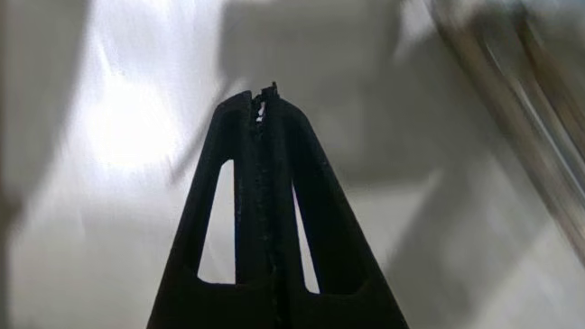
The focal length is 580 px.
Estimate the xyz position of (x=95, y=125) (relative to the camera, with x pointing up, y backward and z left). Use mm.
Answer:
(29, -422, 148)

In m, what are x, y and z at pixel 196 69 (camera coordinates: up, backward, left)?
(0.068, -0.411, 0.069)

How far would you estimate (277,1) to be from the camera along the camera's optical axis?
1.301 ft

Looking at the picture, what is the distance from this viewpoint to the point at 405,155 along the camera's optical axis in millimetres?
466

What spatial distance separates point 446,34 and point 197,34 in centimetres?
17.5

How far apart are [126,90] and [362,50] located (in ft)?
0.564

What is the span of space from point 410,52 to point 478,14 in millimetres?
54

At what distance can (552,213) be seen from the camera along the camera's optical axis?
497 mm

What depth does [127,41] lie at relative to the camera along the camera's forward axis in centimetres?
39.6

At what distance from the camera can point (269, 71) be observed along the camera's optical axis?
16.52 inches

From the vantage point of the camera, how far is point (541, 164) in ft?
1.509

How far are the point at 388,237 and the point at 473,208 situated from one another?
0.070m

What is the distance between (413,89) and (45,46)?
269 mm

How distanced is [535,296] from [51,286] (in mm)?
415

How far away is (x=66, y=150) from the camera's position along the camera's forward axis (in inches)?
16.88

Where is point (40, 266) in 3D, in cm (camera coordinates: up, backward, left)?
(-8.8, -47.4, 21.5)

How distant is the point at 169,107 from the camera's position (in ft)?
1.383

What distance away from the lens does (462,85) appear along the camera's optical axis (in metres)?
0.445
